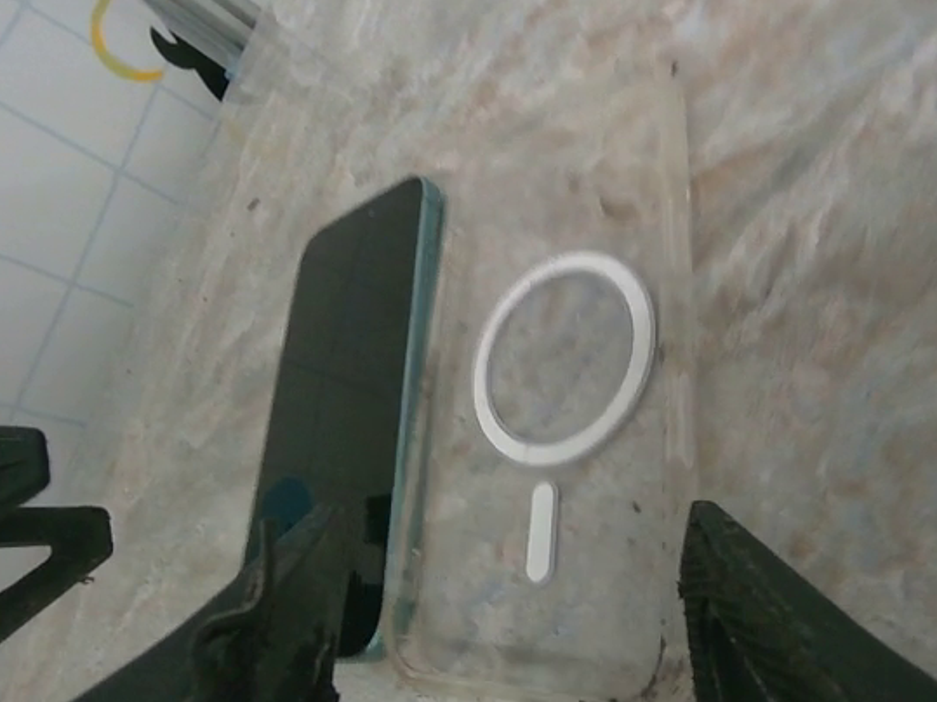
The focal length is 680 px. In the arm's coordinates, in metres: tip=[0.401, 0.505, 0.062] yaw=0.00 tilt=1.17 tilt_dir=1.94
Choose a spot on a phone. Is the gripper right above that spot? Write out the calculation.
Phone: pixel (353, 344)
Going straight down, the gripper lands at: (685, 587)
Offset right in the image ≈ -0.096 m
Offset up in the image ≈ 0.080 m
Image right, in the arm's axes = (cos(yaw), sin(yaw)) = (cos(0.00), sin(0.00)) = (1.000, 0.000)
Image up, in the arm's axes = (-sin(yaw), cos(yaw)) = (0.000, 1.000)
Move = offset right · image right + offset up · image up = -0.096 · (1.000, 0.000) + 0.080 · (0.000, 1.000) = (-0.096, 0.080) m
Target = tip + move = (0.401, 0.505) + (-0.096, 0.080) = (0.305, 0.585) m
Length of the move = √((-0.096)² + 0.080²) = 0.125 m
Lined up (within 0.02 m)? 0.125 ≥ 0.02, so no
